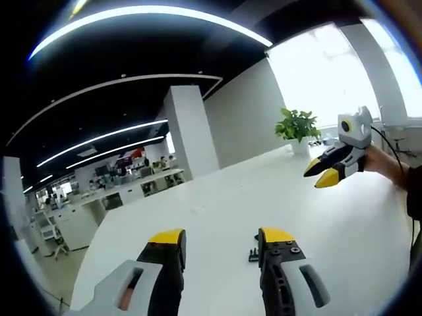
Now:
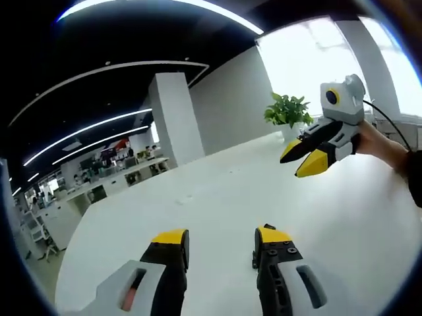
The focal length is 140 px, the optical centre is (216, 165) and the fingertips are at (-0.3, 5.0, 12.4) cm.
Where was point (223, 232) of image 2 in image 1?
[231, 235]
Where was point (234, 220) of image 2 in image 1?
[241, 226]
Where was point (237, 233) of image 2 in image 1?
[243, 239]
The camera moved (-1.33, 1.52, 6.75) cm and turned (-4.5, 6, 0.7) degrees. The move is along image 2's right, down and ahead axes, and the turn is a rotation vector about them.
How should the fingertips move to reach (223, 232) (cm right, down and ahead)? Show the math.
Match in image 1: (231, 235)
Lens distortion: too large to triangulate
Depth by eye ≈ 23.1 cm
Right of the camera ≈ 1.2 cm
Down from the camera ≈ 12.0 cm
From the fingertips = (right, down, depth) - fingertips = (1.2, 12.0, 23.1) - (-0.3, 5.0, 12.4) = (1.5, 7.0, 10.7) cm
Is that point where the fingertips would close? no
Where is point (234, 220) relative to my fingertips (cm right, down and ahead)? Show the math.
Match in image 1: (241, 226)
Lens distortion: too large to triangulate
Depth by eye ≈ 25.8 cm
Right of the camera ≈ 3.4 cm
Down from the camera ≈ 10.8 cm
From the fingertips = (right, down, depth) - fingertips = (3.4, 10.8, 25.8) - (-0.3, 5.0, 12.4) = (3.7, 5.8, 13.4) cm
Is that point where the fingertips would close? no
